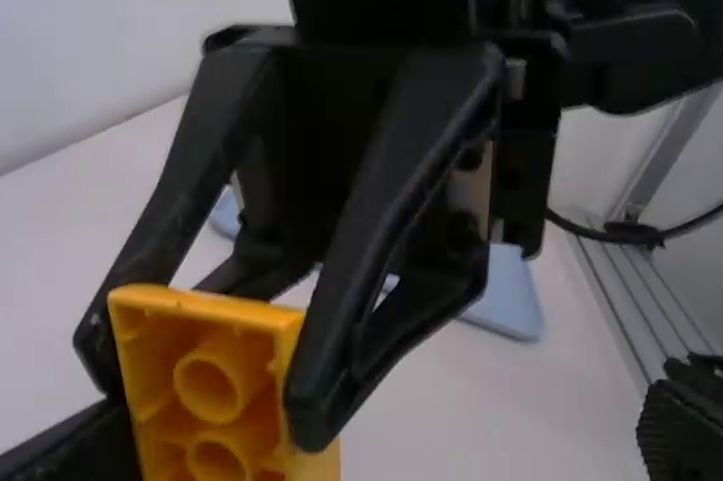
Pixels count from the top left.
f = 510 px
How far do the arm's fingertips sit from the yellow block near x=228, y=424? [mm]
roughly 31 mm
